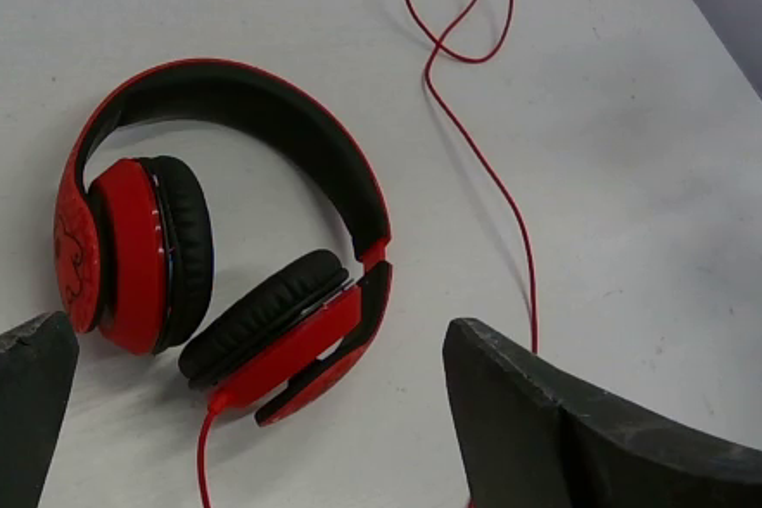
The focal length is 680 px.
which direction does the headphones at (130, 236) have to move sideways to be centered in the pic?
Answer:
right
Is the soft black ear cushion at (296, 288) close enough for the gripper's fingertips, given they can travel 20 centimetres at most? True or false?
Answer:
true
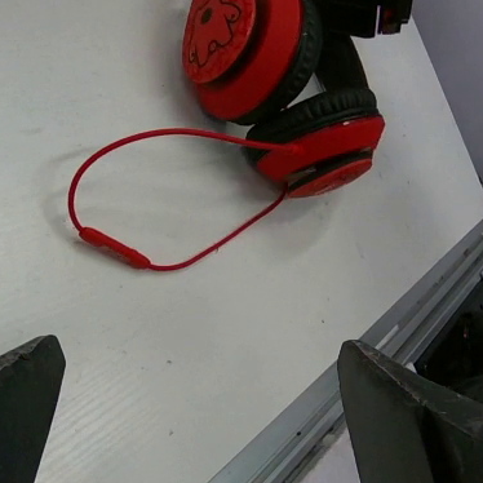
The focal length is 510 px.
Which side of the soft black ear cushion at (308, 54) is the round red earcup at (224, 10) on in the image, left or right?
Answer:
left
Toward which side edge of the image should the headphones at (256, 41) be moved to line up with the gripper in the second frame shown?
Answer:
left
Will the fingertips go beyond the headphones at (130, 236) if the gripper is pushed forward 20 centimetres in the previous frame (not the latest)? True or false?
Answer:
true
